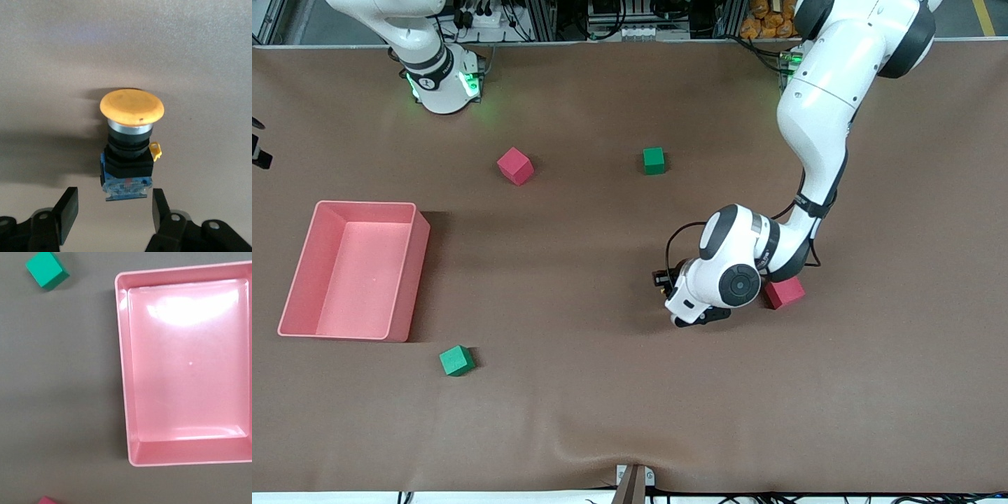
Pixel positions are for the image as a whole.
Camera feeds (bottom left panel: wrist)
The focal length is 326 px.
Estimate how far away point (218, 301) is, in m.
0.590
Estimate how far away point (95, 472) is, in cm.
68.3
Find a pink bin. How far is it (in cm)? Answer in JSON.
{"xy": [193, 450], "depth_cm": 60.1}
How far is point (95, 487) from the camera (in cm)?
69.1
